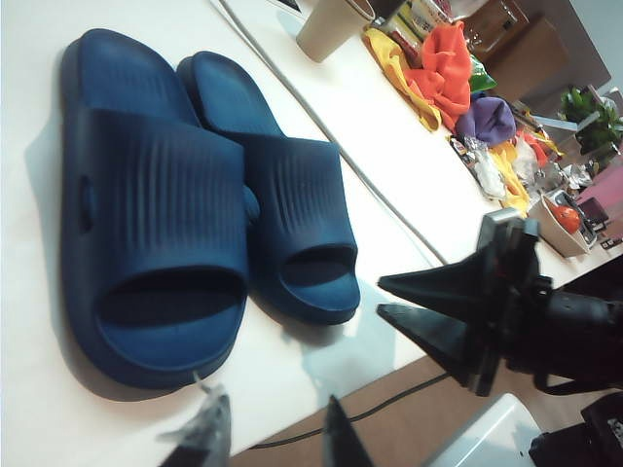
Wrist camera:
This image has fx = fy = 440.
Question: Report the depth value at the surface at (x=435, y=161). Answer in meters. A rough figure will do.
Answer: ~0.80m.

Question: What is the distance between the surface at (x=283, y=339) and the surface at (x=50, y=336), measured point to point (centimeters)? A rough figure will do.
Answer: ~16cm.

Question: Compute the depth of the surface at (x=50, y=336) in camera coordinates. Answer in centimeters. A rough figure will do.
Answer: ~23cm.

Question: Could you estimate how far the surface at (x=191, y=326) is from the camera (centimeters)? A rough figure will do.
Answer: ~26cm.

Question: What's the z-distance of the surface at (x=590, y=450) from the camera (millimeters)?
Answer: ~445mm.

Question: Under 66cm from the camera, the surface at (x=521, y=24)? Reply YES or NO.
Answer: NO.

